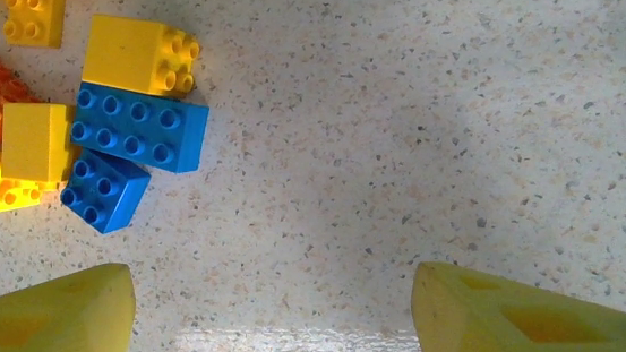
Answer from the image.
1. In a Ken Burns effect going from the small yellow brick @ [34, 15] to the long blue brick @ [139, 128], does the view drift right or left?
right
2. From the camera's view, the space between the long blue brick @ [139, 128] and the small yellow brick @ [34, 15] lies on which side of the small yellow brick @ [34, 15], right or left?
right
